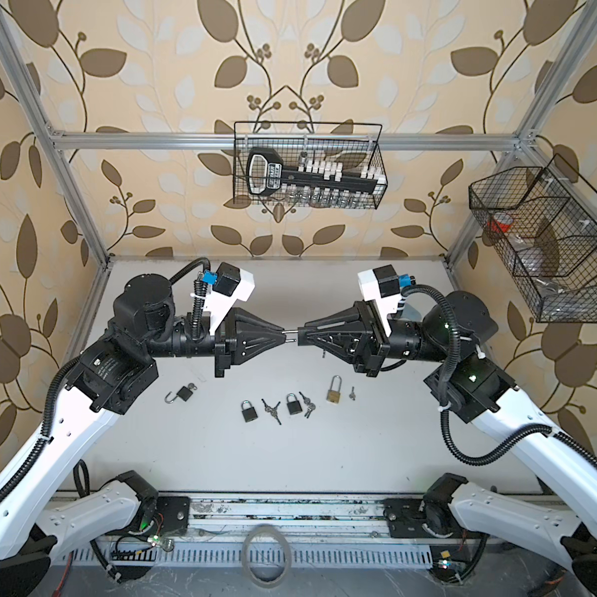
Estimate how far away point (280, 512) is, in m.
0.761
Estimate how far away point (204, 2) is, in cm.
74.1
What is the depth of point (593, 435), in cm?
74.8
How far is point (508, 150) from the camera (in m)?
0.947
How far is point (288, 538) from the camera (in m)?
0.732
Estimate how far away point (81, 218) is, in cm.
113.1
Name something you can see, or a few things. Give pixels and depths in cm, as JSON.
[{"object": "black padlock with keys", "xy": [293, 406], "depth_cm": 90.7}, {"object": "black padlock with keys bottom", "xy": [249, 414], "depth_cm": 89.3}, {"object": "brass padlock", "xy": [332, 396], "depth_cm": 91.9}, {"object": "tape roll ring", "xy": [275, 531], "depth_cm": 74.5}, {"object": "black padlock", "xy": [184, 393], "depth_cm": 93.4}, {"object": "red cap in basket", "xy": [500, 222], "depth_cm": 89.2}]
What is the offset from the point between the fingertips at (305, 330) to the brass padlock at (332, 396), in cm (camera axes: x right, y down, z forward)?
12.3, 20.3, 39.6
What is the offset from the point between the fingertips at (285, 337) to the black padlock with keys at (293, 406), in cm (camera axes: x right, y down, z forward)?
5.1, 21.5, 38.0
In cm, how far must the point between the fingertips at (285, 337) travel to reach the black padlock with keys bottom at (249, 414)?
43.6
